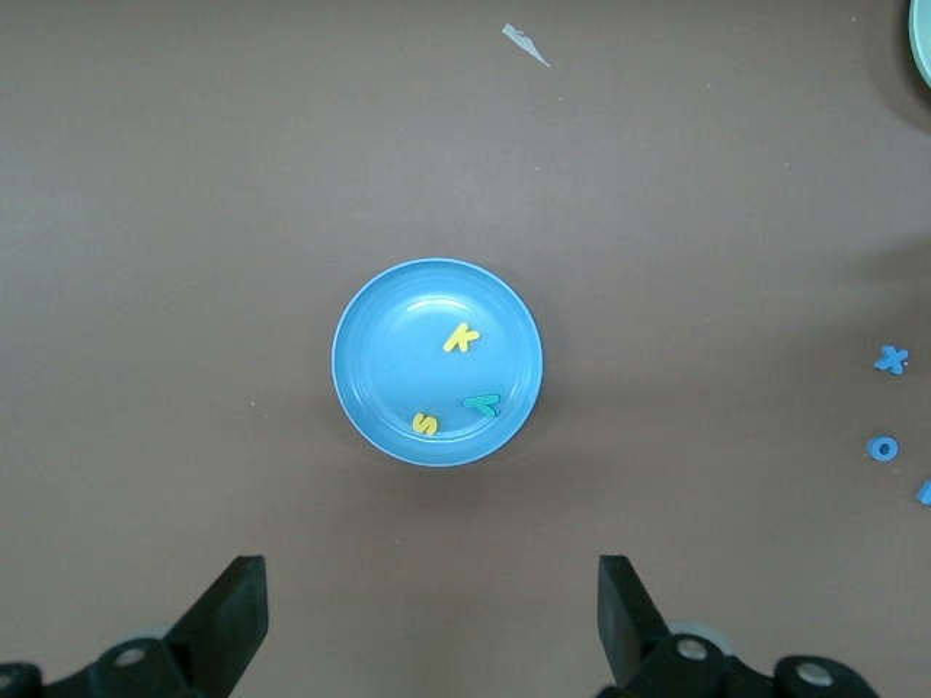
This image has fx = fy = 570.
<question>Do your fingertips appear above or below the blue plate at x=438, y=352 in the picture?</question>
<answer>below</answer>
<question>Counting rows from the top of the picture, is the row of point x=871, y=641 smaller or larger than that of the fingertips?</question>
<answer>larger</answer>
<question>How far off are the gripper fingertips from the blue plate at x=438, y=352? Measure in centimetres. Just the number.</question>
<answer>38.6</answer>
